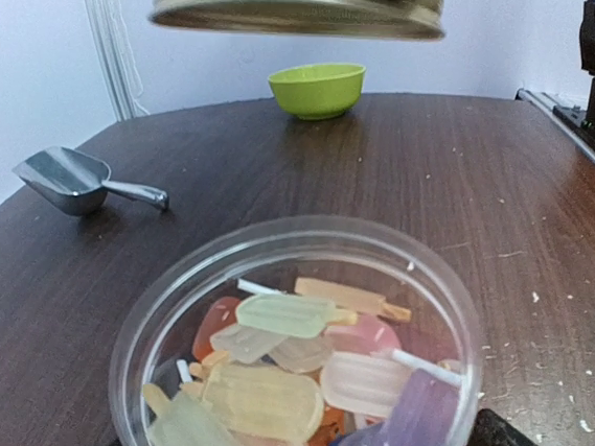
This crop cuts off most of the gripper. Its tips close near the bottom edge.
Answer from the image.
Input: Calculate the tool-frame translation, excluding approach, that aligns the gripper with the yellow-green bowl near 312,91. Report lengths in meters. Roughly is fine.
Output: left: 0.01 meters; up: 0.10 meters
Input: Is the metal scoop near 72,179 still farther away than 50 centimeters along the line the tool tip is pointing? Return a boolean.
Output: false
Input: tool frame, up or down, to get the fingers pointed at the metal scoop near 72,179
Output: up
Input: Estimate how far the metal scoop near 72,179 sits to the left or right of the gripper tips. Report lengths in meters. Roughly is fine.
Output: left: 0.23 meters
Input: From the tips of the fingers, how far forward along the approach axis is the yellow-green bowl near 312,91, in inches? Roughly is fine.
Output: 12 inches
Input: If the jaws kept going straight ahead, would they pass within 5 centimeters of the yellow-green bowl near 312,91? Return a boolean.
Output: false
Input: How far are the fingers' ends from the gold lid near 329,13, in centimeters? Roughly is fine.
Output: 11 centimeters
